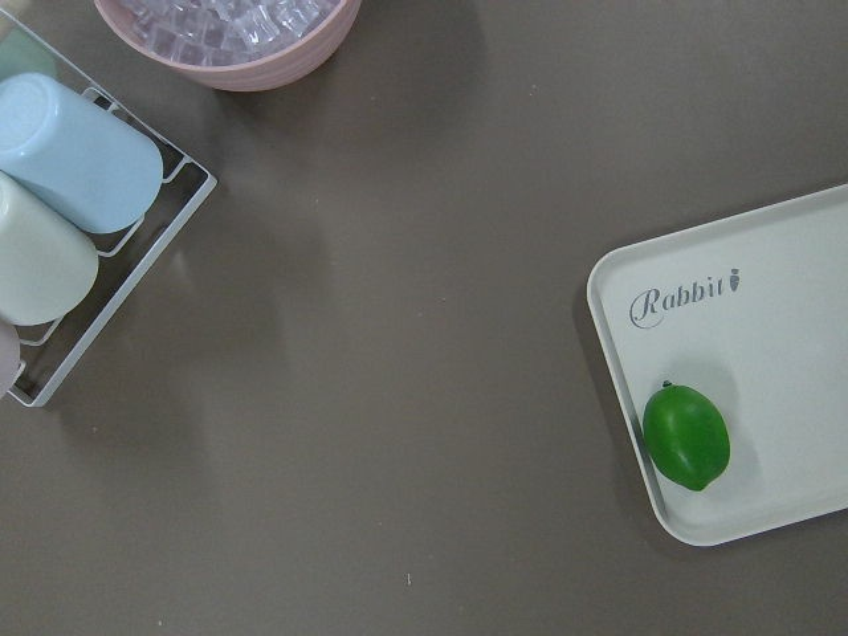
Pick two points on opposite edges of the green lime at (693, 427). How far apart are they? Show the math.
Physical span ≈ 5.5 cm
Opposite edges: (656, 465), (714, 407)
Span in the image = √((714 - 656)² + (465 - 407)²) = 82 px
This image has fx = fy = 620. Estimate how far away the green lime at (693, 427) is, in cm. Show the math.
Distance from the camera = focal length · physical span / span in the image = 620 · 5.5 / 82 = 41.6 cm
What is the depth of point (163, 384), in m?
0.48
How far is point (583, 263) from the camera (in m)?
0.47
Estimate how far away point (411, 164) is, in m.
0.49
